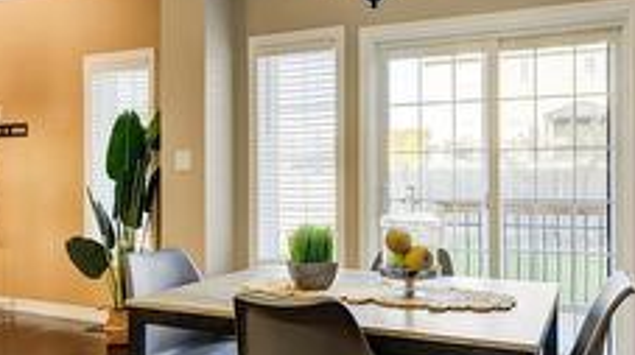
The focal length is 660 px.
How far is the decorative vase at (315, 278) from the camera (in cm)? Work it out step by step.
Opposite edges: (288, 273), (337, 272)
Real span: about 17.4 cm
Span in the image = sqrt((337 - 288)^2 + (273 - 272)^2) = 49 px
Distance from the camera = focal length * real span / span in the image = 660 * 17.4 / 49 = 234.4 cm
